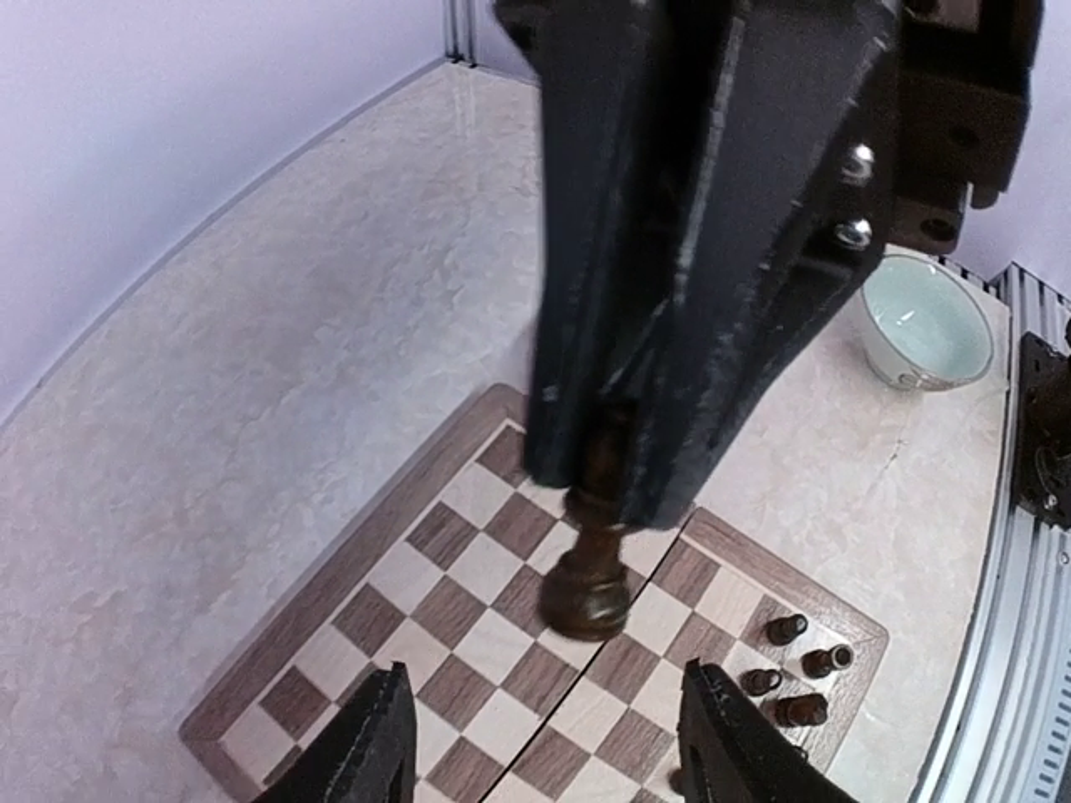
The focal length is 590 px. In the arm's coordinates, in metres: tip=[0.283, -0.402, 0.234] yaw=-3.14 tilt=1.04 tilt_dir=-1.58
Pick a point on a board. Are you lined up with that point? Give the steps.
Board: pixel (529, 715)
Going straight down, the gripper lands at: (537, 731)
Error right in the image ≈ -0.004 m
Error up in the image ≈ 0.008 m
Image right, in the arm's axes = (cos(yaw), sin(yaw)) = (cos(-3.14), sin(-3.14)) = (-1.000, -0.002)
Image up, in the arm's axes = (-sin(yaw), cos(yaw)) = (0.002, -1.000)
Move = error right × image right + error up × image up = -0.004 × (-1.000, -0.002) + 0.008 × (0.002, -1.000) = (0.004, -0.008) m
Goal = tip + move = (0.283, -0.402) + (0.004, -0.008) = (0.287, -0.410) m
Length of the move = √(0.004² + (-0.008)²) = 0.009 m
Lined up (within 0.02 m)? 0.009 < 0.02, so yes
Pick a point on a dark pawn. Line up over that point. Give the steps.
Dark pawn: pixel (820, 661)
Going straight down, the gripper lands at: (537, 731)
Error right in the image ≈ 0.147 m
Error up in the image ≈ 0.022 m
Image right, in the arm's axes = (cos(yaw), sin(yaw)) = (cos(-3.14), sin(-3.14)) = (-1.000, -0.002)
Image up, in the arm's axes = (-sin(yaw), cos(yaw)) = (0.002, -1.000)
Move = error right × image right + error up × image up = 0.147 × (-1.000, -0.002) + 0.022 × (0.002, -1.000) = (-0.147, -0.022) m
Goal = tip + move = (0.283, -0.402) + (-0.147, -0.022) = (0.136, -0.424) m
Length of the move = √((-0.147)² + (-0.022)²) = 0.149 m
Lined up before the move (within 0.02 m)? 0.149 ≥ 0.02, so no
